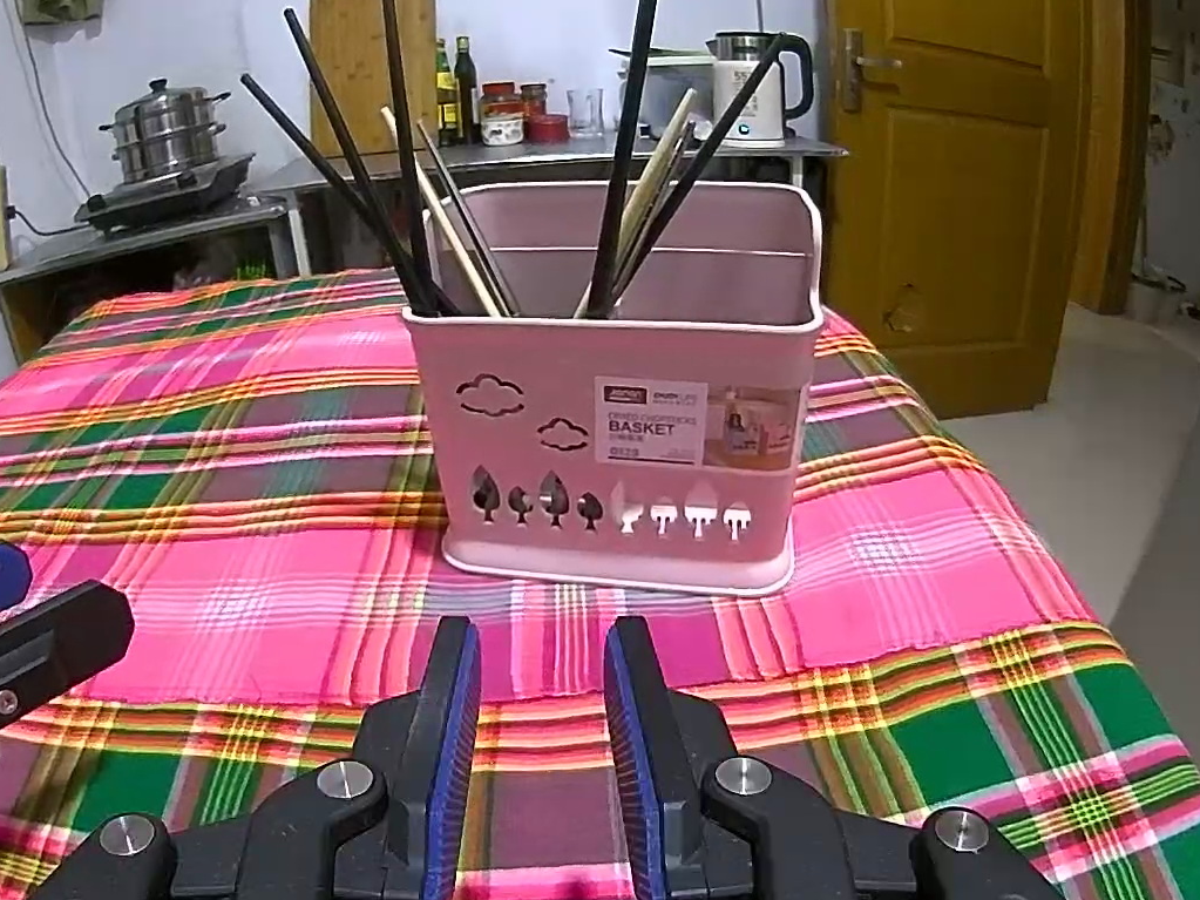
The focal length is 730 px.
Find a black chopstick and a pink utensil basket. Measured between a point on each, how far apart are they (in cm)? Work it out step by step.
Black chopstick: pixel (602, 293), depth ≈ 23.7 cm
Pink utensil basket: pixel (635, 447), depth ≈ 25.2 cm
Gap in the image plane ≈ 5.3 cm
Depth gap = 25.2 − 23.7 = 1.5 cm
Total distance = √(gap in the image plane² + depth gap²) = √(5.3² + 1.5²) = 5.5 cm
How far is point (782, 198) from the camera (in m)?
0.274
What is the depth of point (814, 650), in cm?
23.4
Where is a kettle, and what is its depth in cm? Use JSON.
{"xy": [765, 119], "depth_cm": 123.3}
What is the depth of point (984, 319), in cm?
158.4
